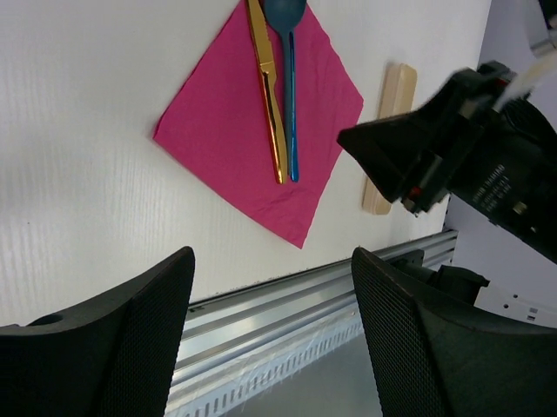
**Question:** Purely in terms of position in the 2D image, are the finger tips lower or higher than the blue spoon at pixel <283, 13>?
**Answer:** The finger tips are lower in the 2D image.

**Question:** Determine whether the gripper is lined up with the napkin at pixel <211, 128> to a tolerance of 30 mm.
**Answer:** No

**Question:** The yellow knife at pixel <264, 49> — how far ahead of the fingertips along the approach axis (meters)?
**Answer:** Approximately 0.209 m.

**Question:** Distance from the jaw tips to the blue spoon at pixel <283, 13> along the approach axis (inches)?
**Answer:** About 9.2 in, forward only.

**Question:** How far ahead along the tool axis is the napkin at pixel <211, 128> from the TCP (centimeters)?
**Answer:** Roughly 14.7 cm ahead of the tips.

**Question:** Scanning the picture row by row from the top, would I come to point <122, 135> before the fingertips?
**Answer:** Yes.

